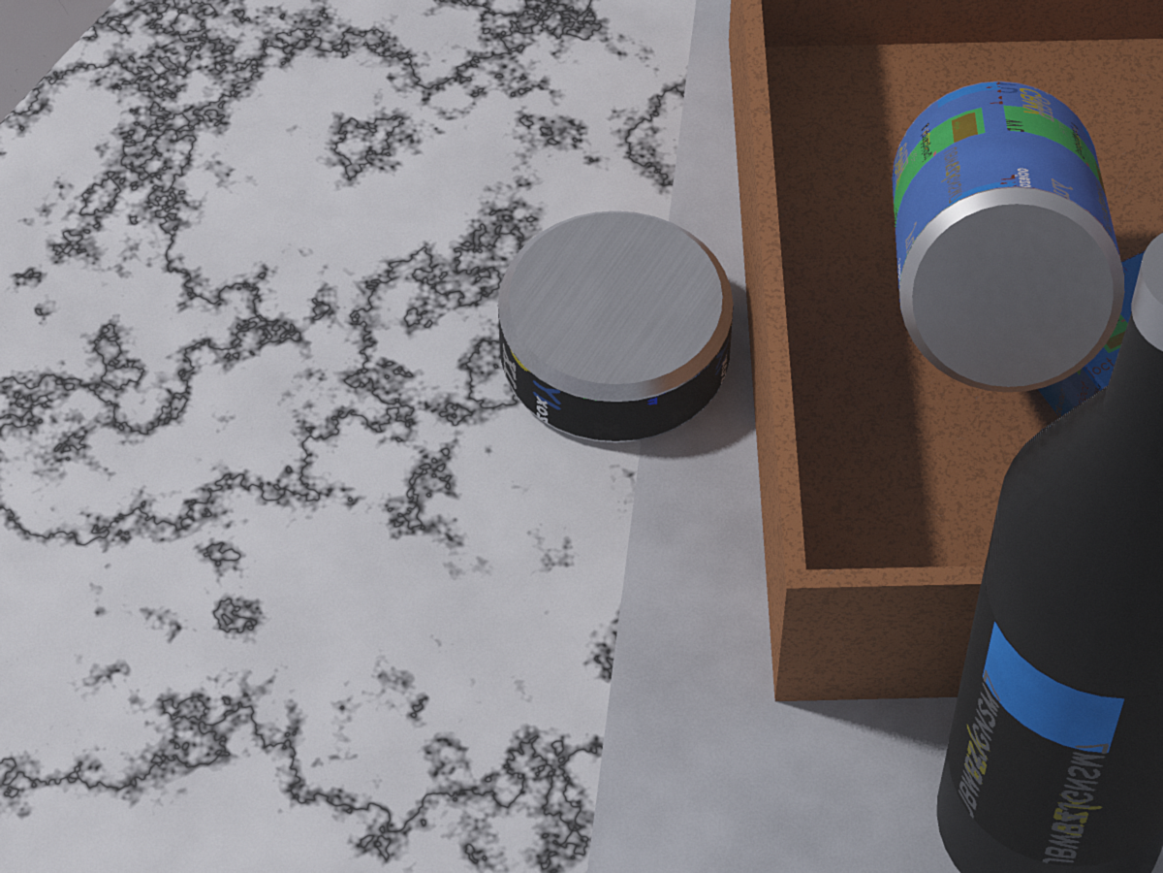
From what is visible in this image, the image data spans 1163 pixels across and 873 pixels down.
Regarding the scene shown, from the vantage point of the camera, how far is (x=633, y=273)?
1.09 meters

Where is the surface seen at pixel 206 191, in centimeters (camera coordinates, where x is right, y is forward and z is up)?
(-14.4, 115.7, 9.4)

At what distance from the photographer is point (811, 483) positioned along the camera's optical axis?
1.08 m

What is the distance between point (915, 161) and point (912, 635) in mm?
169

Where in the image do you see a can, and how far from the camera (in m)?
(614, 326), 1.077 m

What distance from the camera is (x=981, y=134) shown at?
1.03 m

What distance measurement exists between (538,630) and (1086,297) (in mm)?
221

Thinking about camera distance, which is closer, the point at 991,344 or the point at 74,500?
the point at 991,344

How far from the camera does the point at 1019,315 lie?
1.00m

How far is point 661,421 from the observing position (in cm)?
108.1

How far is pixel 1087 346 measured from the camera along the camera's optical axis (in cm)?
100.0

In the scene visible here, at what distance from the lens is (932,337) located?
1.00 meters

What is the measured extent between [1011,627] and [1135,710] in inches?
1.72

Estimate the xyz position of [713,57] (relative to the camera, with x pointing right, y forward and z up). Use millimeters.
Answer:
(52, 1194, 150)

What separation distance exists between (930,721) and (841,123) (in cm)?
26.2

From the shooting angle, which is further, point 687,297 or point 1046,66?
point 1046,66

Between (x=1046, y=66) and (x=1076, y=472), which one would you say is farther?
(x=1046, y=66)

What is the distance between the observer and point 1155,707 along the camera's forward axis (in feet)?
2.85
